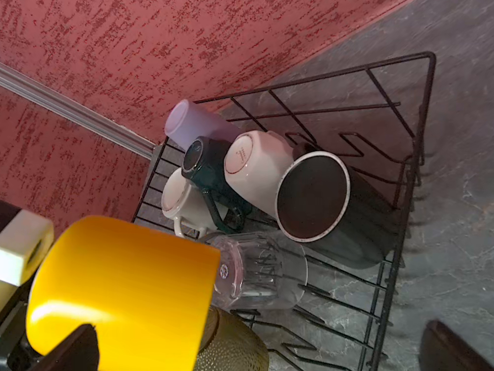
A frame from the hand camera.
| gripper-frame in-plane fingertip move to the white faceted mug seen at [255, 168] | right: 5 mm; down: 81 mm |
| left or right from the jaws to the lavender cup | left |
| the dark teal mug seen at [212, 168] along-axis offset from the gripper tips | 313 mm |
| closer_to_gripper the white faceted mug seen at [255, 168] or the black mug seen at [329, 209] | the black mug |
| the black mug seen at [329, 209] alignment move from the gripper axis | right: 65 mm; down: 75 mm |
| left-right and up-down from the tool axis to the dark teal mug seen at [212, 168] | left: 49 mm; down: 120 mm |
